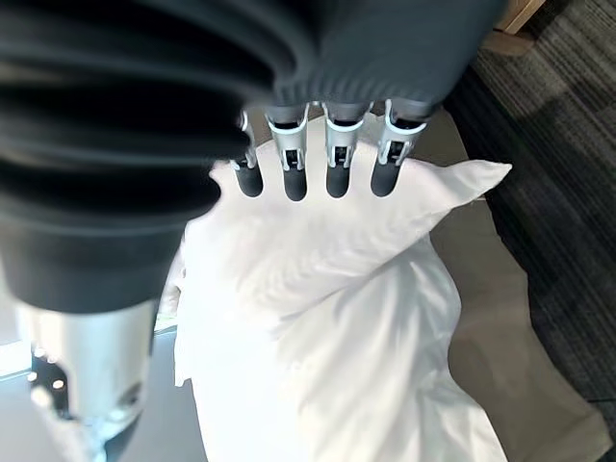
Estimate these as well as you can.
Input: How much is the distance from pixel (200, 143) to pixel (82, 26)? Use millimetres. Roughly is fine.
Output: 24 mm
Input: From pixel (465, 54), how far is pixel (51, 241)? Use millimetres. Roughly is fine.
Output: 98 mm
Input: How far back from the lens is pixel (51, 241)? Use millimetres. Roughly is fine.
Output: 62 mm
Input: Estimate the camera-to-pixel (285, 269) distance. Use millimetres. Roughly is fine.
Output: 373 mm
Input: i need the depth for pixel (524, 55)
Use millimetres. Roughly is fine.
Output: 640 mm
